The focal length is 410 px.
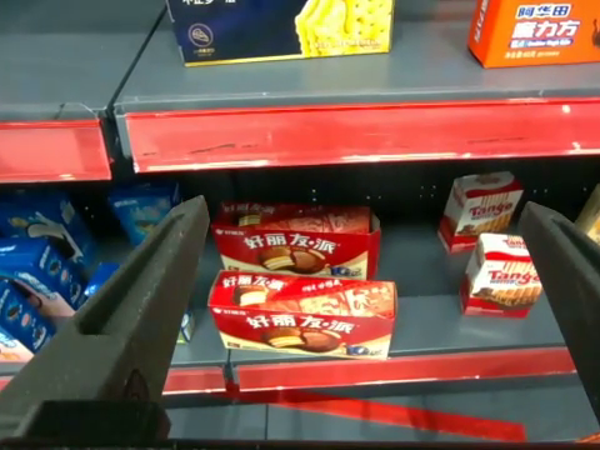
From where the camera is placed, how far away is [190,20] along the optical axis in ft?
0.948

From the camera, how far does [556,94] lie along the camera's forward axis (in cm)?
26.7

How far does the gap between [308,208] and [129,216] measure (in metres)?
0.283

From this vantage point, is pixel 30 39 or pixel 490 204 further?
pixel 490 204

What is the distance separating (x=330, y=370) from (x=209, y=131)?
1.459 ft

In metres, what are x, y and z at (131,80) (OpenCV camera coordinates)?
(-0.118, -0.102, 0.298)

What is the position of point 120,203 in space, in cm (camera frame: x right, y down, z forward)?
(-27.2, -3.4, 64.9)

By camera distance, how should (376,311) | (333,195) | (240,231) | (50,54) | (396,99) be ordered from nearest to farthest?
(396,99) → (50,54) → (376,311) → (240,231) → (333,195)

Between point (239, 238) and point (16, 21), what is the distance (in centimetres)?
35.3

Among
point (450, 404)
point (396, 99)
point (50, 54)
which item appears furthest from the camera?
point (450, 404)

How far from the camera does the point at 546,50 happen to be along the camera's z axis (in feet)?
0.925

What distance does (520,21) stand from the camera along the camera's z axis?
0.875 feet

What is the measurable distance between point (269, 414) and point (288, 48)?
0.876 meters

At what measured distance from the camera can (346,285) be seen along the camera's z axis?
522 millimetres

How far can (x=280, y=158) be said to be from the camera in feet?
0.917

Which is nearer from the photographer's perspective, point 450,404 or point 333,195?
point 333,195

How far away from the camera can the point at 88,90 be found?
0.294m

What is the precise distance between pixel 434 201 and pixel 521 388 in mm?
535

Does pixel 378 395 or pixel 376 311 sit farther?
pixel 378 395

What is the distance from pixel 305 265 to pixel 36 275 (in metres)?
0.375

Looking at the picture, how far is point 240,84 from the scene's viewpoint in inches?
11.35

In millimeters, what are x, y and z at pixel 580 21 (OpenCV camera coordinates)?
(197, -143, 267)

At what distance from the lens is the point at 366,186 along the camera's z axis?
756 millimetres
